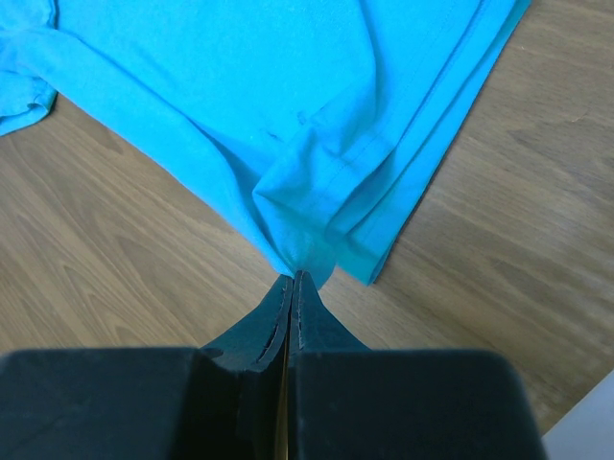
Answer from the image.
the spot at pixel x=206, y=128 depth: 268 millimeters
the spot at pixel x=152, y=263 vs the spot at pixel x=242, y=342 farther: The spot at pixel x=152, y=263
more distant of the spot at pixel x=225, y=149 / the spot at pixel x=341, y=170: The spot at pixel x=225, y=149
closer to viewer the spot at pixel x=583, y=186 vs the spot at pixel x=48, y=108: The spot at pixel x=583, y=186
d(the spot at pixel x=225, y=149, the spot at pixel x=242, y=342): 200 millimeters
